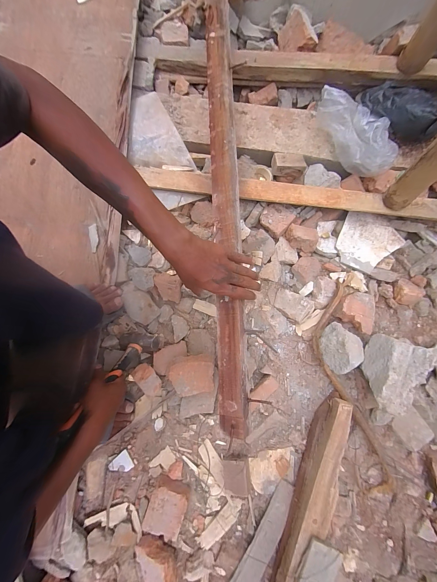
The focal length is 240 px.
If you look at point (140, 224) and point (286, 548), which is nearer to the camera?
point (140, 224)

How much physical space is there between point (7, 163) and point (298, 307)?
82.0cm

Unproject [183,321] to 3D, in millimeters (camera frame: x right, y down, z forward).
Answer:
(-93, 81, 629)

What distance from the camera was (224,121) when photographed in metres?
0.51

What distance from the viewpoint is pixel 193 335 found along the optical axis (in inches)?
24.75

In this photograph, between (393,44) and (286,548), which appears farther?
(393,44)

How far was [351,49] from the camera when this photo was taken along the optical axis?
0.67 metres

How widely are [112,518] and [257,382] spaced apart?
18.03 inches

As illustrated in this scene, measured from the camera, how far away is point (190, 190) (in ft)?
2.12

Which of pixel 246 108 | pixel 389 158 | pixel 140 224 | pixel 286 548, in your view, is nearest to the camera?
pixel 140 224

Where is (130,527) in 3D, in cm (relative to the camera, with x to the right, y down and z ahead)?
(-20.5, 55.0, 54.7)

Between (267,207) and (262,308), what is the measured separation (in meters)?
0.29

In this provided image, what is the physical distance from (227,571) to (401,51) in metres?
1.34

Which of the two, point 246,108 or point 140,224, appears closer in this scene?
point 140,224

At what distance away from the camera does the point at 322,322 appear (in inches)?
22.59

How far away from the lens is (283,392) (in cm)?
59.0

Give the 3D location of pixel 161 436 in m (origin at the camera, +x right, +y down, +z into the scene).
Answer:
(-0.144, 0.368, 0.592)

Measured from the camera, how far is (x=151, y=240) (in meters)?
0.35

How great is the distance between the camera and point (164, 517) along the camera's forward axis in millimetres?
527

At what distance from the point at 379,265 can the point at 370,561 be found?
68.9 cm

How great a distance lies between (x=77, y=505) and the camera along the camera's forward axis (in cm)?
55.3

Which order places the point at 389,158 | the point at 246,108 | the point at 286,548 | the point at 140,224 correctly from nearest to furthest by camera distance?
the point at 140,224
the point at 286,548
the point at 389,158
the point at 246,108

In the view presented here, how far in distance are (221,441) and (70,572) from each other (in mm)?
422
